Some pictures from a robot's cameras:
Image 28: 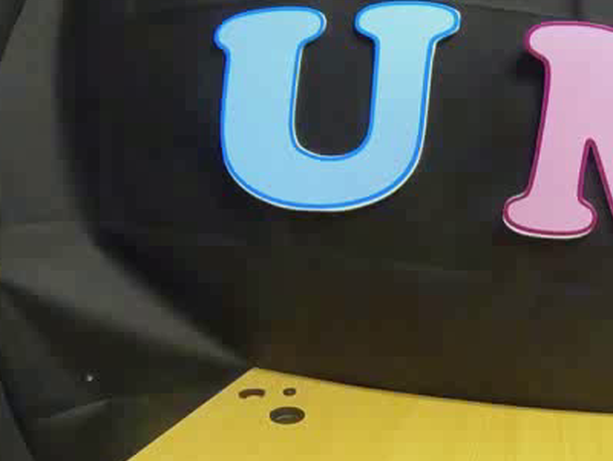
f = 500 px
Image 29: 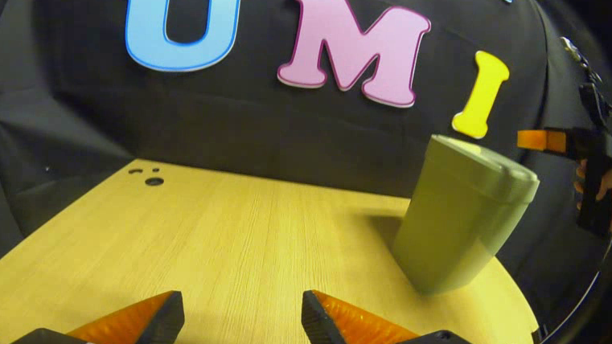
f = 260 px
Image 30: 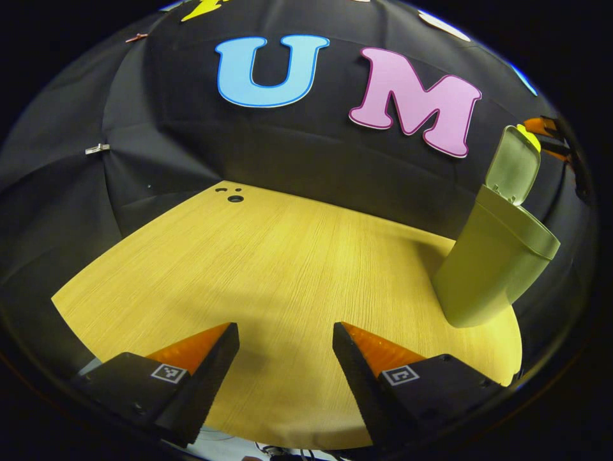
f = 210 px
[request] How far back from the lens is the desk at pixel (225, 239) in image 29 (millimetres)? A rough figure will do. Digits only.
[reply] 469
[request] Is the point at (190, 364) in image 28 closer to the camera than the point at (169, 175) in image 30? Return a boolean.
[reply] false
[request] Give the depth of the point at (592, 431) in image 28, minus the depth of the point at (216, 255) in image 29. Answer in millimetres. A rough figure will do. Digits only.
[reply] 139
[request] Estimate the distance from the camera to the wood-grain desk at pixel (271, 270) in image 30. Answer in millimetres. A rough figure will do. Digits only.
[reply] 394
